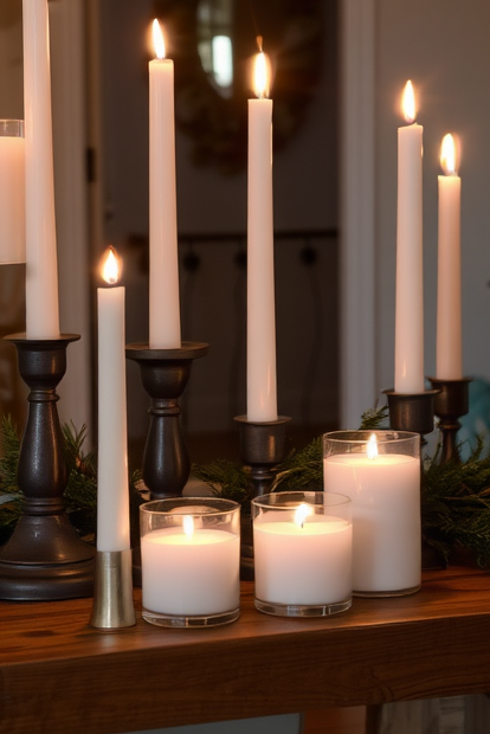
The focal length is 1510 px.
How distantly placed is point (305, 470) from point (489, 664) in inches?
12.6

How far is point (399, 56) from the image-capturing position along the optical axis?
4.04m

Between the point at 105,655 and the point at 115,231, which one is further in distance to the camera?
the point at 115,231

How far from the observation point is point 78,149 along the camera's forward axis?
3862 mm

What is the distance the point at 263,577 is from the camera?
1243 mm

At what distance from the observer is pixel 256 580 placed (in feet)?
4.15

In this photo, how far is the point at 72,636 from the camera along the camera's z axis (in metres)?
1.19

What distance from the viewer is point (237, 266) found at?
6.22 meters

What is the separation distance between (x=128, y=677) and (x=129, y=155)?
502cm

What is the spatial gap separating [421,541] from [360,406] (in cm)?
269

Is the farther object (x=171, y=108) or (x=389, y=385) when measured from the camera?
(x=389, y=385)

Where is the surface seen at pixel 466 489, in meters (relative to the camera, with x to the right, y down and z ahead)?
(0.21, 0.12, 1.46)

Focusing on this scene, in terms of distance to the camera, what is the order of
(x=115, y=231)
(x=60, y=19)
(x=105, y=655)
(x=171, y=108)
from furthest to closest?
(x=115, y=231)
(x=60, y=19)
(x=171, y=108)
(x=105, y=655)

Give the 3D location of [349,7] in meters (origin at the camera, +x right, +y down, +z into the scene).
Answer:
(0.28, -0.95, 3.99)

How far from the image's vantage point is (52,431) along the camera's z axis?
4.26 ft

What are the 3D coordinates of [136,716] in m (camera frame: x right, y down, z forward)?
(-0.08, 0.26, 1.14)

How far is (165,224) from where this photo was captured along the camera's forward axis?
1.30 m

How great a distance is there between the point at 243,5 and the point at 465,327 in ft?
7.69

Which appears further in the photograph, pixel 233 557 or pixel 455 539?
pixel 455 539

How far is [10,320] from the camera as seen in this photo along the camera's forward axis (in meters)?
4.55

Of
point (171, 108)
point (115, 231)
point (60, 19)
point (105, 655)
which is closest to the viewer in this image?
point (105, 655)

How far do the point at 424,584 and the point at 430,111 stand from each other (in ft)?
9.35

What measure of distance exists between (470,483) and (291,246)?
15.8 feet
